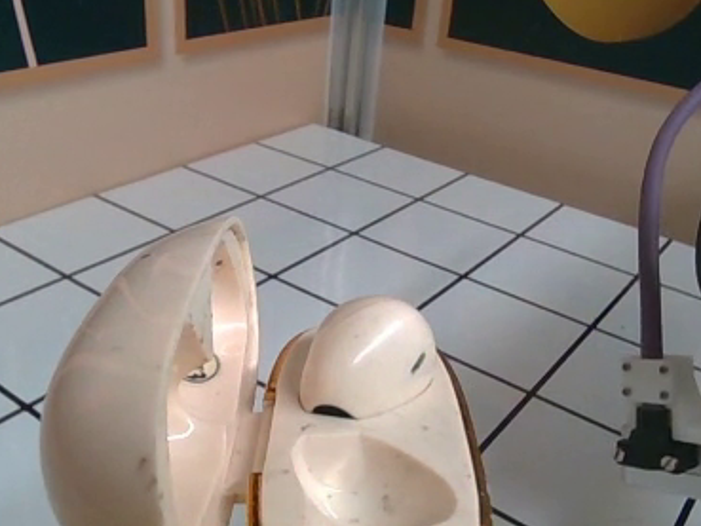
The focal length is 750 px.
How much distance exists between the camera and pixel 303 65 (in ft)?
2.660

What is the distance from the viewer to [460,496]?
69 millimetres

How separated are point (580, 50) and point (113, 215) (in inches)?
17.73

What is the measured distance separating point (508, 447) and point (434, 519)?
343 mm

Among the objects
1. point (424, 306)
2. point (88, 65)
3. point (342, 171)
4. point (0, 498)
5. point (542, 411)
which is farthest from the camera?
point (342, 171)

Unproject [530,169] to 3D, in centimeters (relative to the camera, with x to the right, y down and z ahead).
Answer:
(18.4, -9.4, 78.2)

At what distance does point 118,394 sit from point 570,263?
1.889 feet

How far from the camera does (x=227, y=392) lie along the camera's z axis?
0.089 metres

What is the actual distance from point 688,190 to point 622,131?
8.2cm

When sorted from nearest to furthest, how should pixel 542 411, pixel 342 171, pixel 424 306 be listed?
pixel 542 411 → pixel 424 306 → pixel 342 171

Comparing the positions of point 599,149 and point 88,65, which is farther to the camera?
point 599,149

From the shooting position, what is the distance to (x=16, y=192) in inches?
22.59

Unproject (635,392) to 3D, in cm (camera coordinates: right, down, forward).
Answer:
(10.0, 4.6, 26.2)

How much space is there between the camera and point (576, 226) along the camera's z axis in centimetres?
66.4

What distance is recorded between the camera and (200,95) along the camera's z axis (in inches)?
27.65

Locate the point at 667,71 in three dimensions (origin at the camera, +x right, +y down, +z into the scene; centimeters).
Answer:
(28.0, -16.8, 68.3)

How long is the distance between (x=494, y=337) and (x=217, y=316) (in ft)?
1.359

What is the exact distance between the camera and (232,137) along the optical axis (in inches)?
29.73

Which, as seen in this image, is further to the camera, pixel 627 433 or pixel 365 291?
pixel 365 291

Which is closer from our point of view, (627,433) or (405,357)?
(405,357)

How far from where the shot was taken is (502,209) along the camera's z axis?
68.4 centimetres

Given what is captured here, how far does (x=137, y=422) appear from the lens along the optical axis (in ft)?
0.187

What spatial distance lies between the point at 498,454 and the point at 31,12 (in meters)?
0.439
